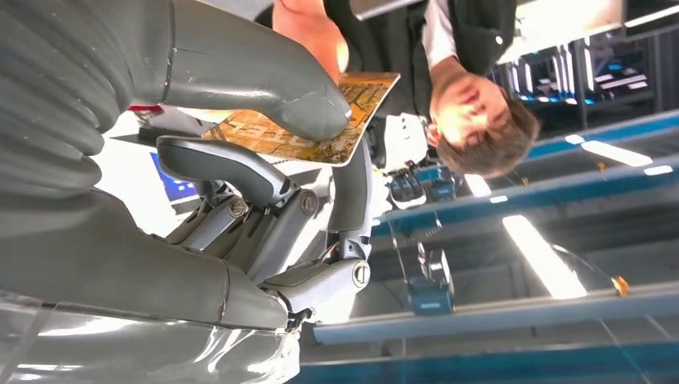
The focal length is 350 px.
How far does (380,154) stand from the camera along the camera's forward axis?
1.96 m

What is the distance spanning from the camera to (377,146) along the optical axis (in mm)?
1965

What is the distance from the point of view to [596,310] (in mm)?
2018
